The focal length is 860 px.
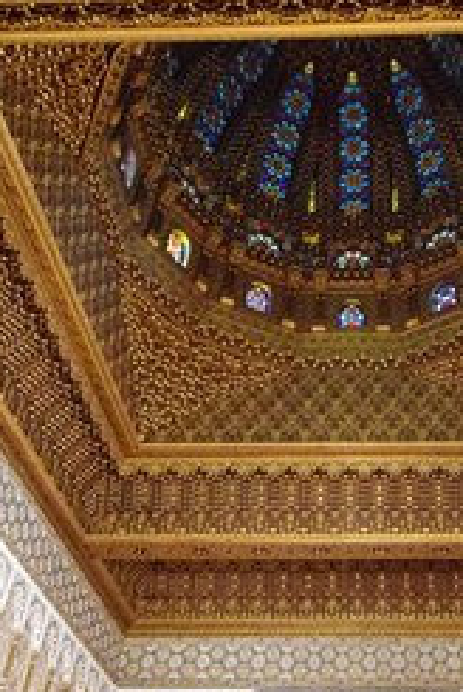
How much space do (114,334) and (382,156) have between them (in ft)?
13.2

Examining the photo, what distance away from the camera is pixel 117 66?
542cm

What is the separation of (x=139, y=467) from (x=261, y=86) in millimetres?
4415

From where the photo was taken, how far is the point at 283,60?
9254 mm

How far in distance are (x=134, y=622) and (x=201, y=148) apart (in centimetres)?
443

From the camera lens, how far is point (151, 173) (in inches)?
286

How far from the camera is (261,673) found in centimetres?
765

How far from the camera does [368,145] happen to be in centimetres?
914

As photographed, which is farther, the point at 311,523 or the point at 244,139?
the point at 244,139

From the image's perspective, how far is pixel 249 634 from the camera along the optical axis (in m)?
7.85

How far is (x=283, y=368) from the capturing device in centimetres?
749

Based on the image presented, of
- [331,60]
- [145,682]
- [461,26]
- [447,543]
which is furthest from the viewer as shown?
[331,60]

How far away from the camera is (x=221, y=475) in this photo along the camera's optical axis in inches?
277

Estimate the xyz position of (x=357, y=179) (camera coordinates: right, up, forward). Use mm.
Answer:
(1344, 1768, 8991)

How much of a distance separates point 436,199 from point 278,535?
3734 millimetres

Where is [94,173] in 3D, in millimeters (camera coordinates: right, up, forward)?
(-885, 1153, 5912)

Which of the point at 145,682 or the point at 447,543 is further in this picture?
the point at 145,682

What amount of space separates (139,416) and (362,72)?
478 cm

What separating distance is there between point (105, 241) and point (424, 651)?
4473mm

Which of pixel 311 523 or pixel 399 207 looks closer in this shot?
pixel 311 523

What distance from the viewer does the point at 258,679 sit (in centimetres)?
763

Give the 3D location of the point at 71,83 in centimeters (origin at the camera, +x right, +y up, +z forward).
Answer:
(-91, 154, 520)

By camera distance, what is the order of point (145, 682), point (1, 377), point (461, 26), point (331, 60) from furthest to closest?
point (331, 60)
point (145, 682)
point (1, 377)
point (461, 26)
